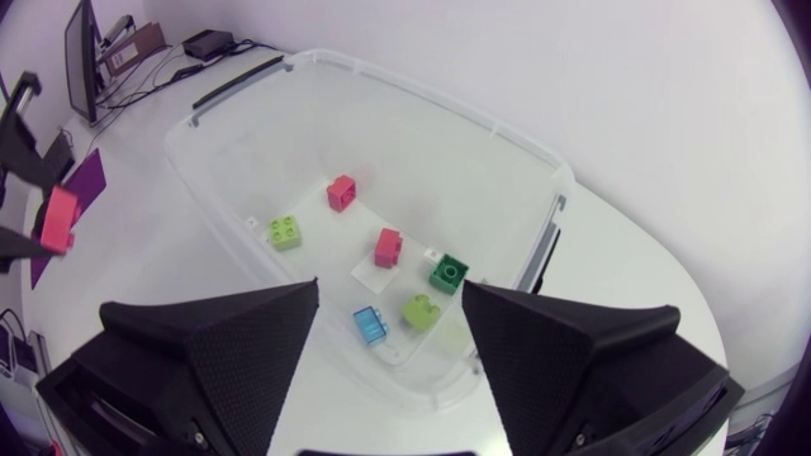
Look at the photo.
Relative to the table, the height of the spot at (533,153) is 172 mm.
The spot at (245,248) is 176 mm above the table.
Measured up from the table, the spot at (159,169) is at 0 mm.
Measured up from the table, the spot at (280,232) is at 22 mm.
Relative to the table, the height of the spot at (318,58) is 172 mm.
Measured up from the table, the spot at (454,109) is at 172 mm.
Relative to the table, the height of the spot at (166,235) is 0 mm.
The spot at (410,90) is 171 mm above the table.
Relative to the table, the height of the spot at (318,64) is 165 mm.
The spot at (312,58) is 172 mm above the table.
